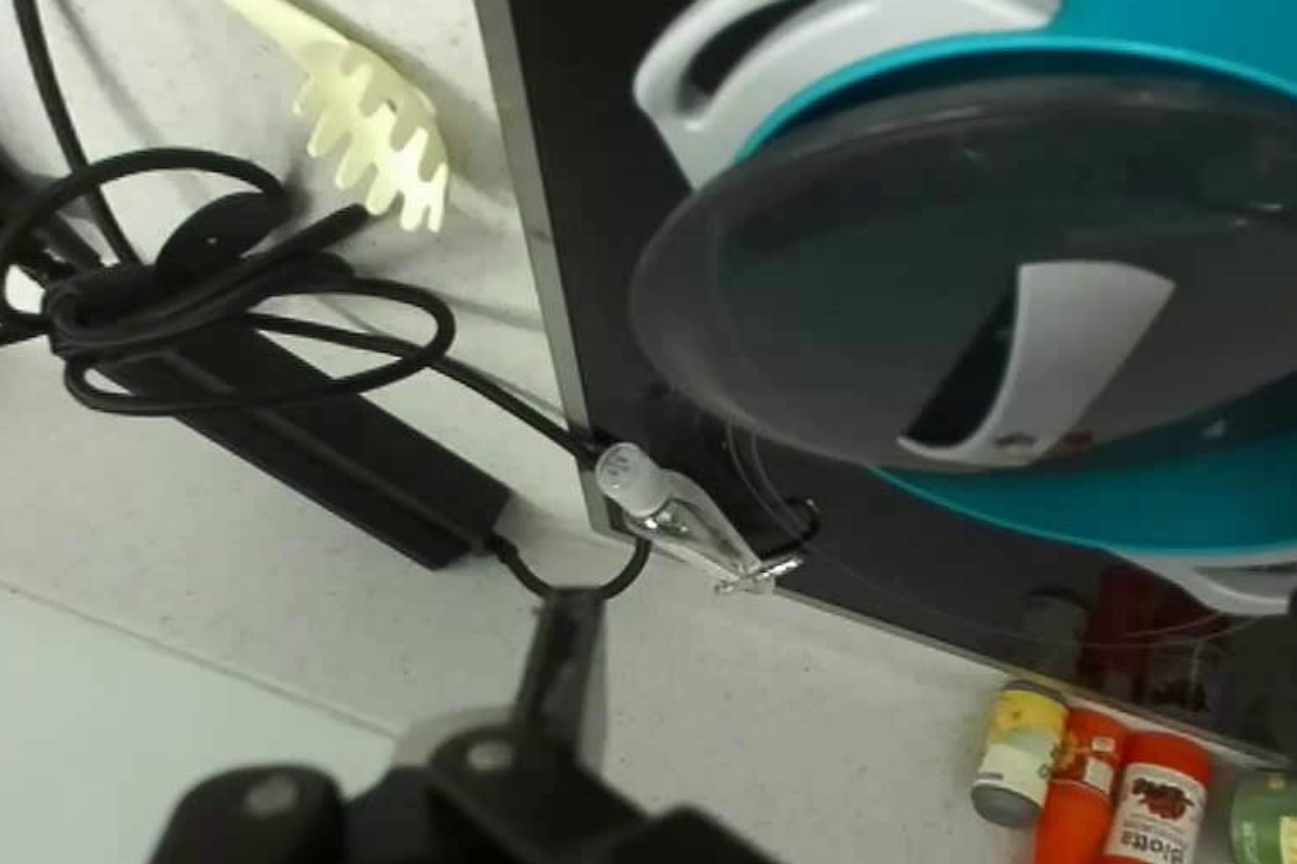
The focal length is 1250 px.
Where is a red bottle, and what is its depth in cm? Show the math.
Position in the image: (1152, 820)
Endpoints: (1113, 816), (1198, 835)
Apparent size = √((1198 - 1113)² + (835 - 816)²) = 87 px
Actual size ≈ 3.1 cm
Depth = focal length · actual size / apparent size = 1250 · 3.1 / 87 = 44.5 cm
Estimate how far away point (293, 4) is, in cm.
31.7
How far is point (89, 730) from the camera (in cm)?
55.9
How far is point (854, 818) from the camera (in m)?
0.505
